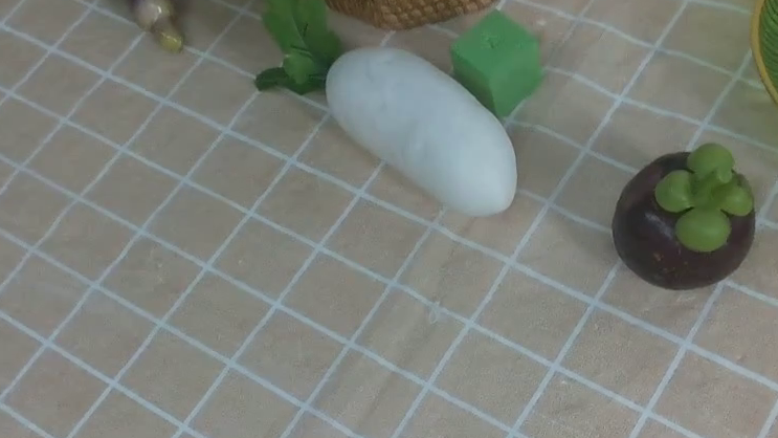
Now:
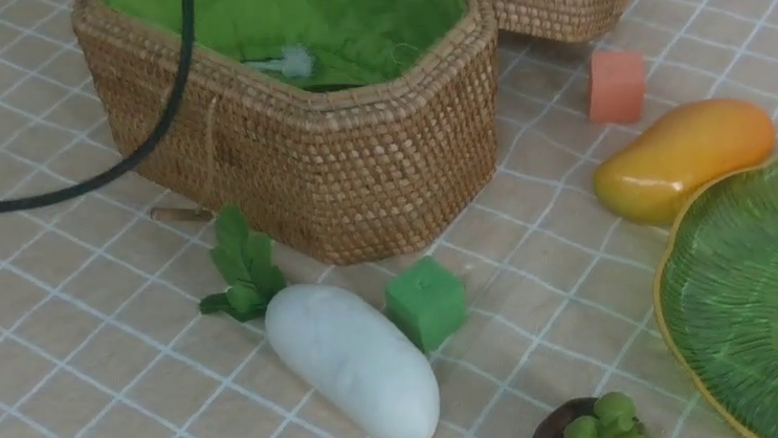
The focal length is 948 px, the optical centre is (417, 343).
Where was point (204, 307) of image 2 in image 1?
[261, 83]
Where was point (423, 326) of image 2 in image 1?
[495, 88]
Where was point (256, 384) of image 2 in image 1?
[322, 161]
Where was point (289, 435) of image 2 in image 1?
[360, 212]
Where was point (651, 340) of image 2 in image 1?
[748, 90]
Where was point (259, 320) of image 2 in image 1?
[319, 91]
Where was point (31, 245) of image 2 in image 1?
[77, 27]
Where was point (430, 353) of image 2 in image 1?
[504, 118]
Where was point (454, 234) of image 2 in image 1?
out of view
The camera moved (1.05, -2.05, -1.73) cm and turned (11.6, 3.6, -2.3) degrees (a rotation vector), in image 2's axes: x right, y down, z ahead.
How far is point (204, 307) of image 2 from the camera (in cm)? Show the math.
In image 1: (261, 83)
Lens distortion: small
Corrected for the turn = (261, 83) rotated by (-11.6, -3.6, 2.3) degrees = (212, 272)
Shift in y = 272 - 307 = -35 px
Pixels from centre = 272 - 343 = -71 px
Depth = (focal length * move down - pixels from centre * move ahead) / shift = (948 * (-2.05) - (-71) * (-1.73)) / (-35) = (-1943.4 - 122.83) / (-35) = -2066.23 / (-35) = 59.0 cm
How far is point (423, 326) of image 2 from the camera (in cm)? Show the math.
In image 1: (495, 88)
Lens distortion: small
Corrected for the turn = (495, 88) rotated by (-11.6, -3.6, 2.3) degrees = (440, 288)
Shift in y = 288 - 326 = -38 px
Pixels from centre = 288 - 343 = -55 px
Depth = (focal length * move down - pixels from centre * move ahead) / shift = (948 * (-2.05) - (-55) * (-1.73)) / (-38) = (-1943.4 - 95.15) / (-38) = -2038.55 / (-38) = 53.6 cm
